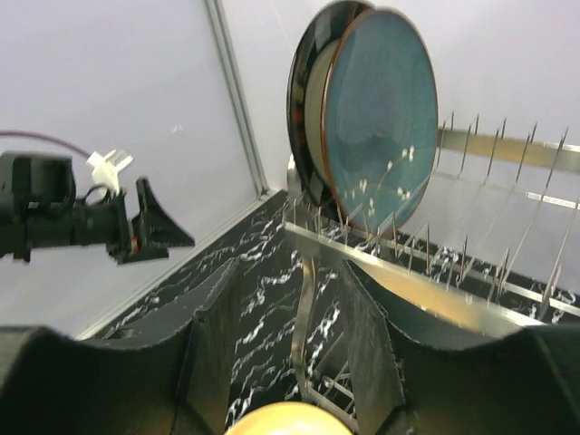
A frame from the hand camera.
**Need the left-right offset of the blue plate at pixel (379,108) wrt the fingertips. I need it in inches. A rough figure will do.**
right 3

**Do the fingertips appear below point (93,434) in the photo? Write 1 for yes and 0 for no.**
0

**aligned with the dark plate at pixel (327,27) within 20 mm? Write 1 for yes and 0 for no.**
0

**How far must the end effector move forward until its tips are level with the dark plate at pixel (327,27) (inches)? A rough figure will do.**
10

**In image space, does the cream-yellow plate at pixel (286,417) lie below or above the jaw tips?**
below

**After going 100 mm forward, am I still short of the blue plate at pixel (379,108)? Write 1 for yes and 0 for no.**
1

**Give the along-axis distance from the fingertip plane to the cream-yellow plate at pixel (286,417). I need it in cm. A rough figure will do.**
2

